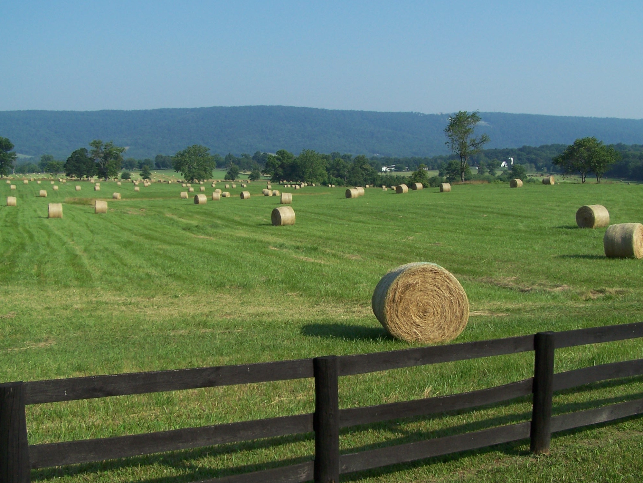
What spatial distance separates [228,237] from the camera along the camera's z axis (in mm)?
31598

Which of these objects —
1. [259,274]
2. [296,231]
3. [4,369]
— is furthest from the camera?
[296,231]

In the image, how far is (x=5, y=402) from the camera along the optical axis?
4.50m

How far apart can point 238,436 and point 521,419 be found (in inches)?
156

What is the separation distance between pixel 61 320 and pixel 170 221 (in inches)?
1022

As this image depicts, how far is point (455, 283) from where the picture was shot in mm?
12527

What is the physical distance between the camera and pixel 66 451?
4.87 metres

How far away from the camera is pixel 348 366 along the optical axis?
560 cm

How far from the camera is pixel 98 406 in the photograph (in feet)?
27.4

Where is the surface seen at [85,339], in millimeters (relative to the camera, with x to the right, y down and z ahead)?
(-4789, 1974, 13235)

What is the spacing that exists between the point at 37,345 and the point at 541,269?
587 inches

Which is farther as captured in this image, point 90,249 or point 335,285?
point 90,249

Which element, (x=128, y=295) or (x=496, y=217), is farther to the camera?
(x=496, y=217)

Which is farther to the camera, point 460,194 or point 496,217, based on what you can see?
point 460,194

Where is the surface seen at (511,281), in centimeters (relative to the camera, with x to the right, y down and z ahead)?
(565, 118, 1931)

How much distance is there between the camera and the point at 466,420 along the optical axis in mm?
7741

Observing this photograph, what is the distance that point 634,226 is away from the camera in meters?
21.9

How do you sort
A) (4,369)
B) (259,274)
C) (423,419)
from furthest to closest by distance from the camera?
(259,274) > (4,369) > (423,419)

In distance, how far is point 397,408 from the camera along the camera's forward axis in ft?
19.6

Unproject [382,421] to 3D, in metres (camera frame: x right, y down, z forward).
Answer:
(0.61, 1.77, 6.41)

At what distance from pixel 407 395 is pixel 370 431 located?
4.55 ft

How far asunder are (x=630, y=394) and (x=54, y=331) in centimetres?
1117

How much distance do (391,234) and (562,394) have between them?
23.2 metres
